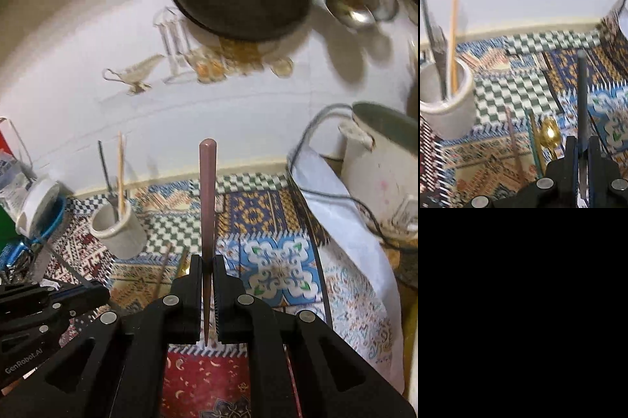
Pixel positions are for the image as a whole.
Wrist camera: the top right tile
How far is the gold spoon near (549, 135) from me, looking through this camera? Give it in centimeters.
I'd estimate 30 cm.
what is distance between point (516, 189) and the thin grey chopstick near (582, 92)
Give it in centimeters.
About 19 cm.
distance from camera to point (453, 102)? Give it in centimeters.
Point (453, 102) sits about 24 cm away.
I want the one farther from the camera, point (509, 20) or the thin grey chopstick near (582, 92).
Point (509, 20) is the farther one.
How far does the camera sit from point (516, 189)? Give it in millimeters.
The depth is 270 mm.
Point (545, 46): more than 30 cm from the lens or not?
yes
